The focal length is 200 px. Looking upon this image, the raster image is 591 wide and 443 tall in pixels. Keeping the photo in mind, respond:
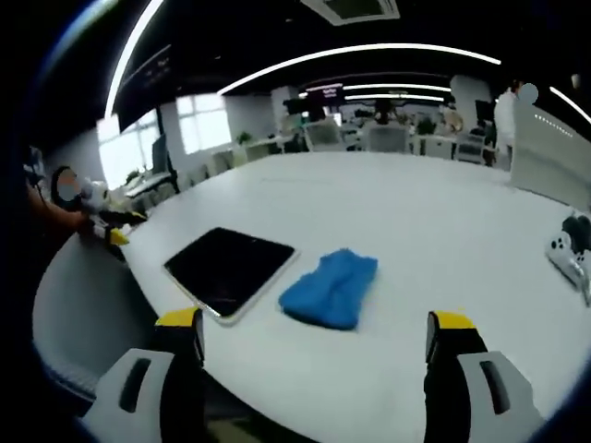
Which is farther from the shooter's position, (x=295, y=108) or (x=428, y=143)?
(x=295, y=108)

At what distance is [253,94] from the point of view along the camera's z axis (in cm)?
517.3

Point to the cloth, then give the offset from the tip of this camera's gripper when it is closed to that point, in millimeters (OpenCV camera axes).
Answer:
[331,286], offset (18, 13, 81)

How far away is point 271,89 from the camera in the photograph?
17.897 feet

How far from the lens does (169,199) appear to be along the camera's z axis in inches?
31.72

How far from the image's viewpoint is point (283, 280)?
257mm

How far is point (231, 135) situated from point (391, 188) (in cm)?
558.1

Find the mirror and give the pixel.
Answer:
(230, 268)

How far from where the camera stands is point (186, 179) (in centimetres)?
412.6

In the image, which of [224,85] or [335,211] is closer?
[335,211]

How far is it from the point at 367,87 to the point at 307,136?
4.419 metres

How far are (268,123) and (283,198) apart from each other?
21.021 ft

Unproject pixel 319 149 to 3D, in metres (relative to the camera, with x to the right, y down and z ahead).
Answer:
(0.170, -0.925, 2.243)

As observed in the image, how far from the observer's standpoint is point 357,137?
8.639 feet

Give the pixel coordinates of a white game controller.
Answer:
(571, 255)

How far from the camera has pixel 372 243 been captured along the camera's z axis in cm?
30.2

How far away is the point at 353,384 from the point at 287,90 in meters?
6.934

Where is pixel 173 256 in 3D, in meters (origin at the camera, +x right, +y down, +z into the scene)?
(-0.275, 0.065, 0.335)

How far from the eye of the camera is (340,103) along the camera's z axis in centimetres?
262.4

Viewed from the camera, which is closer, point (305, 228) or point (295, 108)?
point (305, 228)
